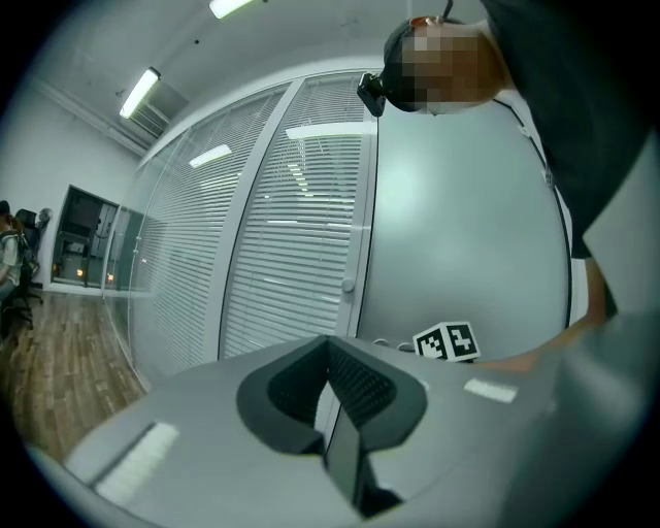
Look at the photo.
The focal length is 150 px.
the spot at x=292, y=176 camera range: 18.4 inches
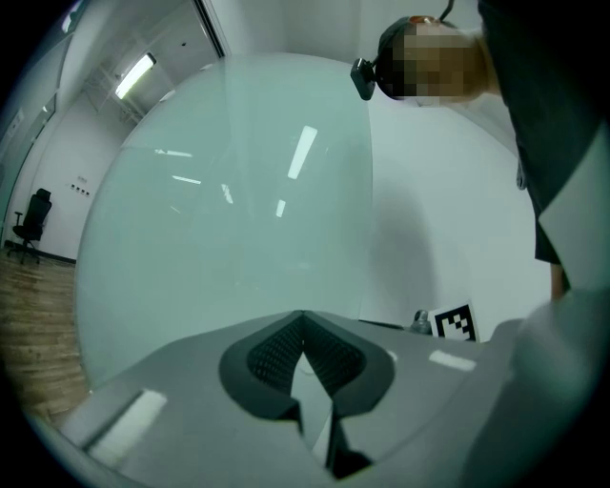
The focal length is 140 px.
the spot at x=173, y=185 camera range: 11.7 inches
